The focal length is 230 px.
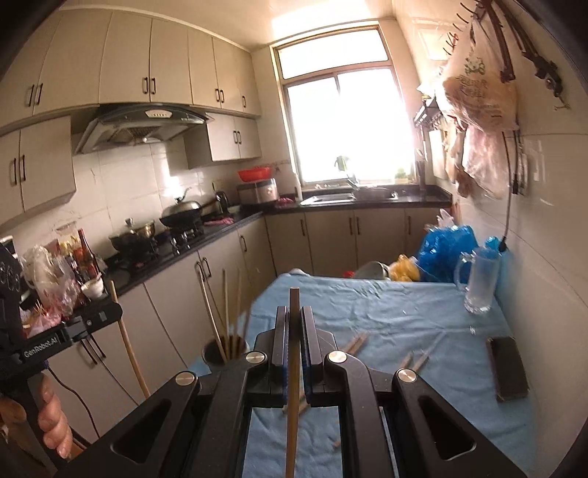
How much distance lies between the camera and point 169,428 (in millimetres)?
41

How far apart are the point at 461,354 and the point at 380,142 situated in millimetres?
1949

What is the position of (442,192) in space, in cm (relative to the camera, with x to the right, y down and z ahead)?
(114.2, -46.4, 136.5)

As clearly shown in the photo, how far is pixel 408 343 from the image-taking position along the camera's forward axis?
39.9 cm

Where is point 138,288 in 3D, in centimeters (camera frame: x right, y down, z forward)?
(-68.8, 15.6, 85.1)

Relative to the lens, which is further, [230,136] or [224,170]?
[224,170]

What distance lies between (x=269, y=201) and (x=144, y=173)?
1.026 metres

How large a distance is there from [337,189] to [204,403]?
6.916ft

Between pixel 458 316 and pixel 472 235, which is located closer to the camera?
pixel 458 316

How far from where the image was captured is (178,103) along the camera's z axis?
43.54 inches

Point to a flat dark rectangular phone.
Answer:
(509, 368)

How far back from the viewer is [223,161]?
5.867 feet

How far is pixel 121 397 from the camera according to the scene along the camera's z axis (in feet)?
2.194

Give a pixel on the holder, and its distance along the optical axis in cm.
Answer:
(213, 355), 35.2 cm

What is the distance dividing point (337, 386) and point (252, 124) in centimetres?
241.0

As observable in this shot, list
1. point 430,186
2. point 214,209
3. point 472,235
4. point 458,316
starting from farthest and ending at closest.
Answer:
point 214,209, point 430,186, point 472,235, point 458,316

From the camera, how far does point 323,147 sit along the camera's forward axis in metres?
2.023

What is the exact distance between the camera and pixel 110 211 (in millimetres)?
1113

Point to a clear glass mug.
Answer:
(480,285)

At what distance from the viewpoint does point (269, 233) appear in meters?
1.867
